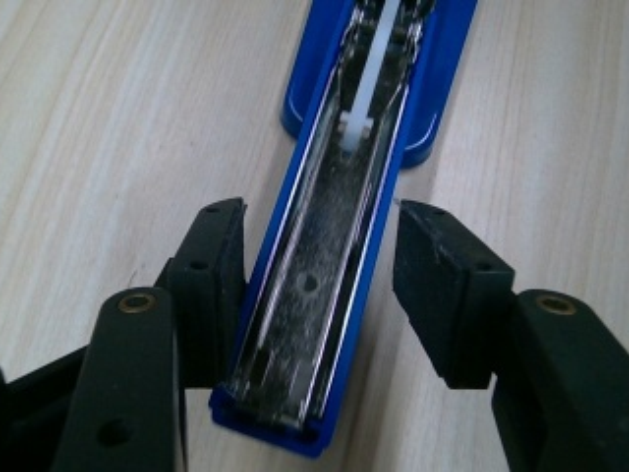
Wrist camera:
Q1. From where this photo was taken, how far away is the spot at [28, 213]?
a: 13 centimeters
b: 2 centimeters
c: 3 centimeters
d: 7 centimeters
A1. a

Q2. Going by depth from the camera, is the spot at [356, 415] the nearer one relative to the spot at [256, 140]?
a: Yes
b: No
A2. a

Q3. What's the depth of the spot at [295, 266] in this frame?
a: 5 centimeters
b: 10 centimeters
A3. b

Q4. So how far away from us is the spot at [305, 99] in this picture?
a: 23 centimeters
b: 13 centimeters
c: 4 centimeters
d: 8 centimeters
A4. b

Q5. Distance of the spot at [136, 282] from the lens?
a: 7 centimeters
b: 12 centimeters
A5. b

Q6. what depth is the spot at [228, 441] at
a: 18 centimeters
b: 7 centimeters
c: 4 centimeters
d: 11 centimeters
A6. d

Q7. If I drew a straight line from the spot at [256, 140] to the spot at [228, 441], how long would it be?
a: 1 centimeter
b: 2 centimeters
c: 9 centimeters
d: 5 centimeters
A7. c

